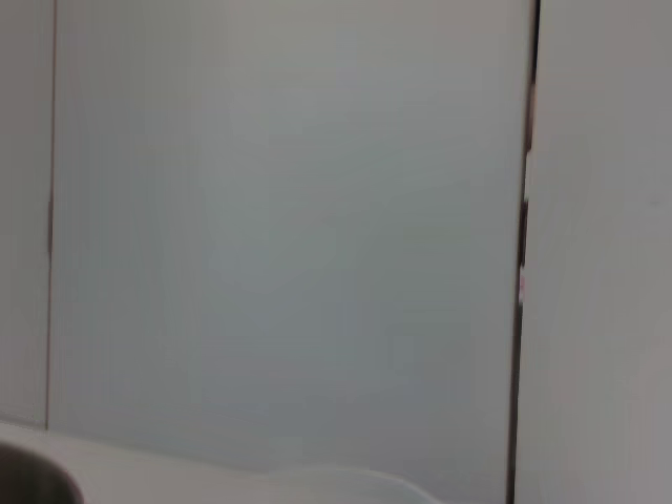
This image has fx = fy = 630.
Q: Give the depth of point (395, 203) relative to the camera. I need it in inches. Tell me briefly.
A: Its depth is about 17.6 inches.
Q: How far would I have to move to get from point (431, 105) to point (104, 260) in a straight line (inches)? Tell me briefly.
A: Just about 12.2 inches.
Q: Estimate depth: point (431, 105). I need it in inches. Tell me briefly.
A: Close to 17.1 inches.
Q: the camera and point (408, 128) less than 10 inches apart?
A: no
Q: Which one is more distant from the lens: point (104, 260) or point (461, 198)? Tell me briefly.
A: Probably point (104, 260).
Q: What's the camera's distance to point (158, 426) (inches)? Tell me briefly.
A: Point (158, 426) sits about 21.1 inches away.
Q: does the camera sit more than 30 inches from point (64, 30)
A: no
